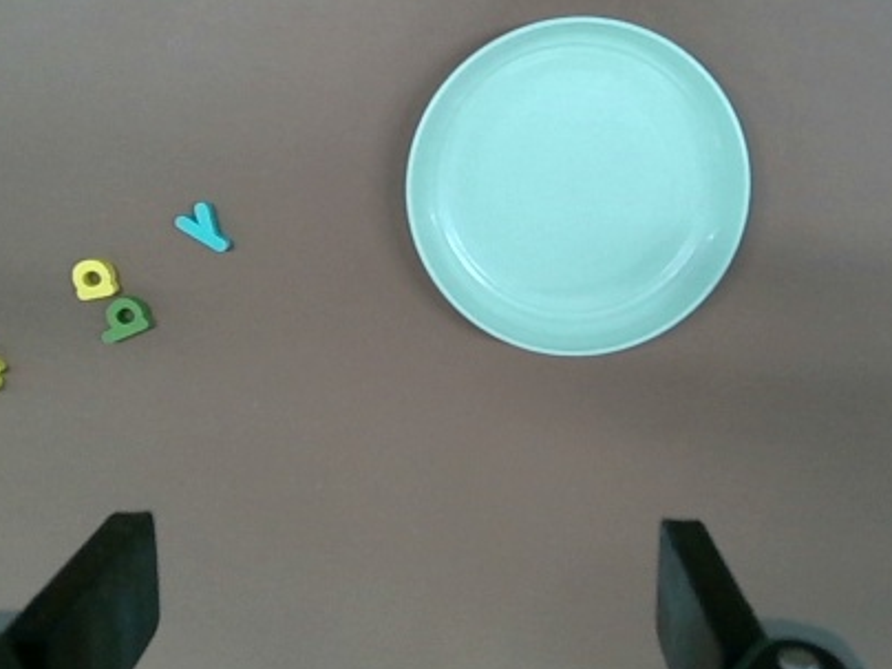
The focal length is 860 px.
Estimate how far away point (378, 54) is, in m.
0.510
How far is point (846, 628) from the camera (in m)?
0.571
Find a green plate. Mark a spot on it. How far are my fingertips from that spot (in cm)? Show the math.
Where the fingertips would meet: at (415, 537), depth: about 16.4 cm
Green plate: at (577, 188), depth: about 51.5 cm
Ahead = object depth - fingertip depth = 51.5 - 16.4 = 35.1 cm
Right of the fingertips: about 7.4 cm
Down from the fingertips: about -8.2 cm
Total distance = sqrt(ahead^2 + right^2 + down^2) = sqrt(35.1^2 + 7.4^2 + (-8.2)^2) = 36.8 cm
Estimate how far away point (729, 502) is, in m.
0.556
